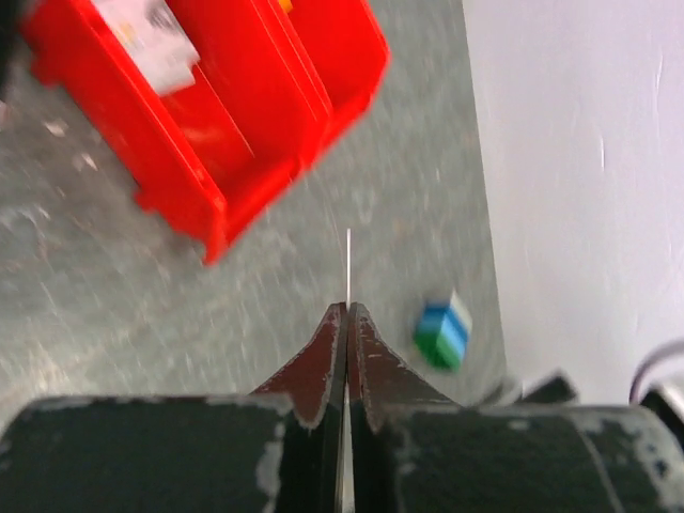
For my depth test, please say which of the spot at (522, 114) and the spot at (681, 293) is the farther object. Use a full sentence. Of the spot at (522, 114) and the spot at (681, 293), the camera is farther from the spot at (522, 114).
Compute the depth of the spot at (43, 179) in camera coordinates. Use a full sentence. The range from the camera to the spot at (43, 179) is 27.1 cm.
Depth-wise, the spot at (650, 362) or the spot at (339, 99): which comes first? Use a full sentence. Of the spot at (339, 99) and the spot at (650, 362), the one nearer the lens is the spot at (339, 99).
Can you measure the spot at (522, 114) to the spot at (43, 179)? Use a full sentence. The vector from the spot at (522, 114) to the spot at (43, 179) has a length of 65.0 cm.
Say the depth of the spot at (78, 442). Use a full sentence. The range from the camera to the spot at (78, 442) is 3.2 cm.
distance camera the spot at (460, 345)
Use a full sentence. Seen from the camera, the spot at (460, 345) lies at a depth of 56.3 cm.
